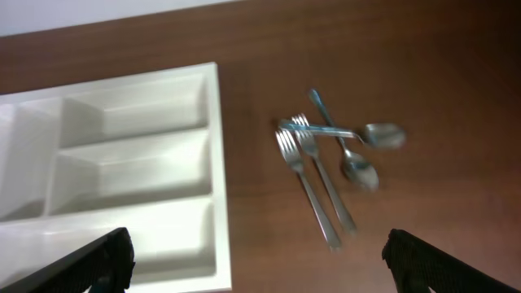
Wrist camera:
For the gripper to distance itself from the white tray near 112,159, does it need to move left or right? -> right
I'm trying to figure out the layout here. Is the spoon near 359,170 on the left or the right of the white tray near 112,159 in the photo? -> right
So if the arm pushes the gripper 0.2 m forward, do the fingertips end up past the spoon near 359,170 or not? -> no
